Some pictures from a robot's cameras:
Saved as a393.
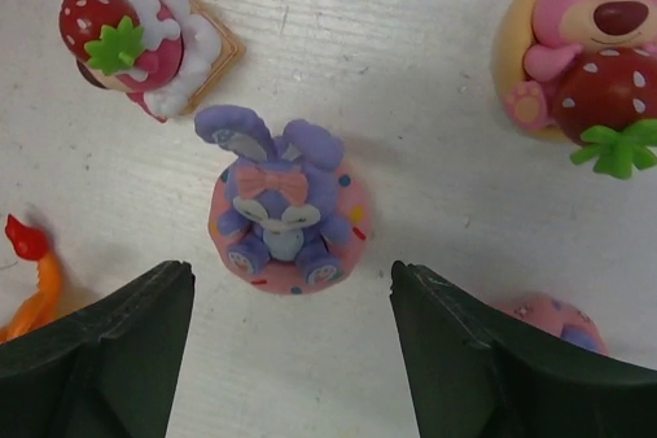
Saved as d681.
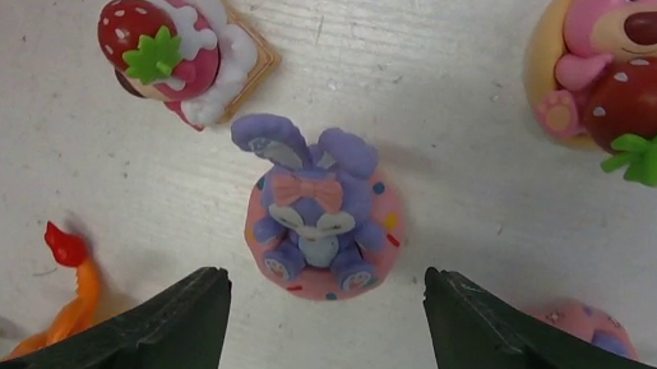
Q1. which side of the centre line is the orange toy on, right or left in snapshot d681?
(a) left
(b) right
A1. a

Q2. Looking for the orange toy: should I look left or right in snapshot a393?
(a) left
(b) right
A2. a

